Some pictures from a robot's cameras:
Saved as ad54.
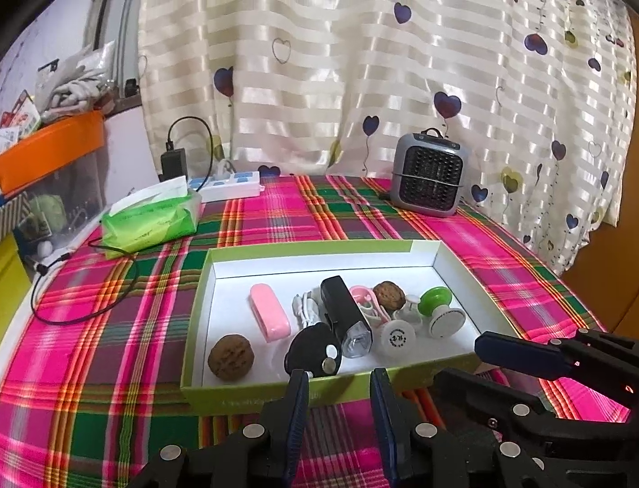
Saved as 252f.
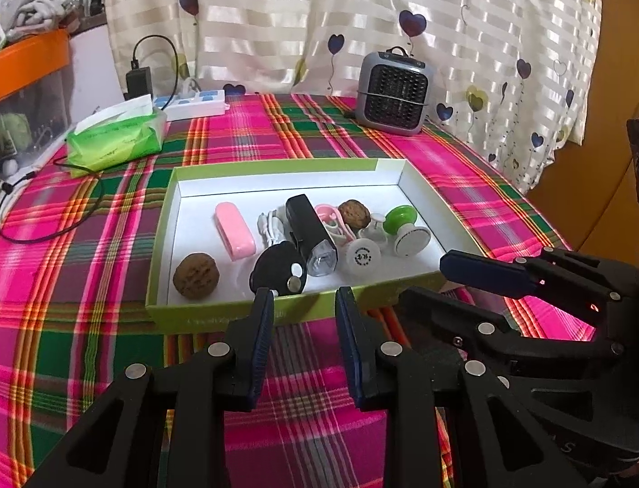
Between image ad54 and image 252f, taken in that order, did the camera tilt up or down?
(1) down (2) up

(1)

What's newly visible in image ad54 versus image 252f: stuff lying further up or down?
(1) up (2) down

(1)

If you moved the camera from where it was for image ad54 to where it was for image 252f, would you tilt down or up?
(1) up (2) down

(2)

